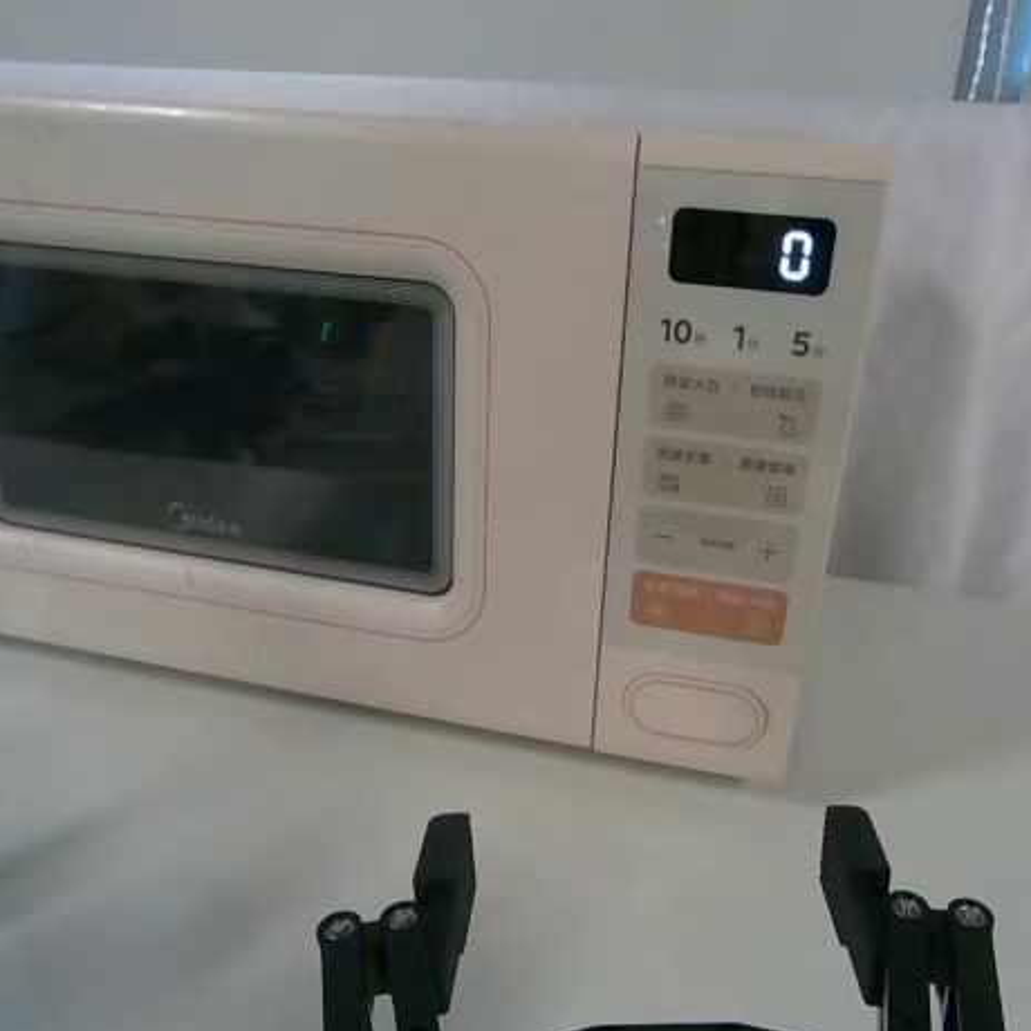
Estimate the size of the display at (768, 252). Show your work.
Physical size ~ 5.2 cm
Edges: (670, 243), (831, 258)
Size in the image = sqrt((831 - 670)**2 + (258 - 243)**2) = 162 px
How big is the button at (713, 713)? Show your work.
Physical size ~ 5.5 cm
Edges: (627, 699), (764, 722)
Size in the image = sqrt((764 - 627)**2 + (722 - 699)**2) = 139 px
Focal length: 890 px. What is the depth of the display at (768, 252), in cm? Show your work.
Depth = focal length * physical size / size in the image = 890 * 5.2 / 162 = 28.6 cm
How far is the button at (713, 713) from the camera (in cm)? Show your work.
Depth = focal length * physical size / size in the image = 890 * 5.5 / 139 = 35.2 cm
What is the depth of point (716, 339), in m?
0.300
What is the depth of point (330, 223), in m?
0.313
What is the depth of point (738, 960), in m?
0.295
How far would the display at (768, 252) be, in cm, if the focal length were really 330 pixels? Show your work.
Depth = focal length * physical size / size in the image = 330 * 5.2 / 162 = 10.6 cm
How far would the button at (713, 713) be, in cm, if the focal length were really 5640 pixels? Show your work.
Depth = focal length * physical size / size in the image = 5640 * 5.5 / 139 = 223.2 cm
